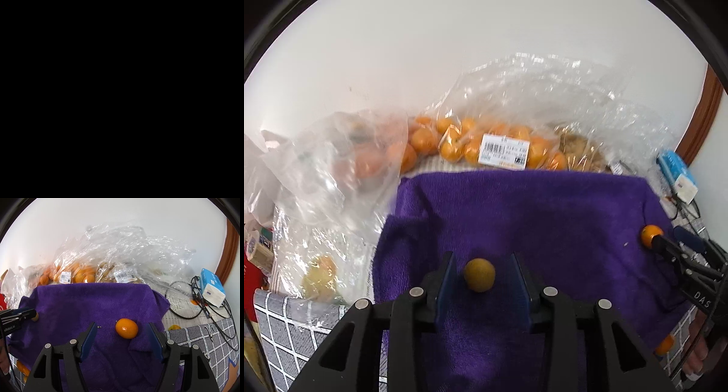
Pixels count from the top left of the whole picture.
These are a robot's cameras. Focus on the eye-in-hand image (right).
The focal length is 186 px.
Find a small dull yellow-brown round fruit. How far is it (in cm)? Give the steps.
Location: (479, 274)
Edge pixels: (463, 274), (495, 274)
Span in pixels = 495 - 463 = 32 px
Actual span ≈ 2.4 cm
Depth = focal length * actual span / span in pixels = 186 * 2.4 / 32 = 13.9 cm
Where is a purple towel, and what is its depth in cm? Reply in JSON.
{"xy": [547, 217], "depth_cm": 18.5}
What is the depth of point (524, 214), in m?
0.183
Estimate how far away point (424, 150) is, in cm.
22.4
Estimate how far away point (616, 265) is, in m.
0.157
